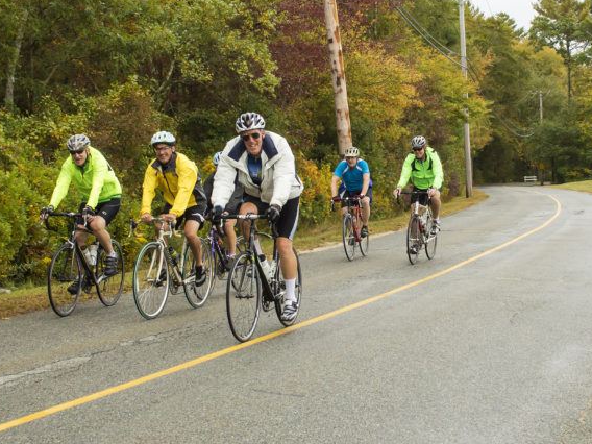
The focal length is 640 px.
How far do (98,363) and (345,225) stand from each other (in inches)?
300

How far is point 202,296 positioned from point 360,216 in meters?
5.56

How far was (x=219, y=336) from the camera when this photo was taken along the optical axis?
686 cm

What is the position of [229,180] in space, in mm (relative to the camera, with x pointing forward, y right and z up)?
(6551, -676, 422)

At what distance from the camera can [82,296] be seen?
9.21 m

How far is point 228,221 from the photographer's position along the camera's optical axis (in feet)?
28.2

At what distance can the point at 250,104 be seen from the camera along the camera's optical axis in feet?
67.4

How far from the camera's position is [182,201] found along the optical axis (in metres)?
7.78

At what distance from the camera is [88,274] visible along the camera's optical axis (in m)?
8.25

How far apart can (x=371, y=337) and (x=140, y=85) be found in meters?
11.5

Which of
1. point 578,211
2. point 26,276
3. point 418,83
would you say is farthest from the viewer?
point 418,83

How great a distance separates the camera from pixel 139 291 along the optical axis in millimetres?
7521

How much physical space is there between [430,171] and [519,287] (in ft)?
11.5

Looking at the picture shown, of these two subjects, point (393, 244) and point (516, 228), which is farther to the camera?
point (516, 228)

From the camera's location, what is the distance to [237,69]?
1773 centimetres

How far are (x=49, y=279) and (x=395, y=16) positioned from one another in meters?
30.6

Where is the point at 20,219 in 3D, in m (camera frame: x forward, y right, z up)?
(9.98, -4.28, 0.04)

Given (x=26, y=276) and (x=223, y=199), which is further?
(x=26, y=276)

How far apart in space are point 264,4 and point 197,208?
36.1 ft

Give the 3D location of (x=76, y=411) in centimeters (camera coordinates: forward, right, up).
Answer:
(472, -160, -138)

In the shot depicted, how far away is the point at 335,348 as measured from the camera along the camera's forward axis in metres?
6.37

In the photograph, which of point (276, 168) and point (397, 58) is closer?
point (276, 168)

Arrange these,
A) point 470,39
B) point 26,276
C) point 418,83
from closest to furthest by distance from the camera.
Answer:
point 26,276 < point 418,83 < point 470,39
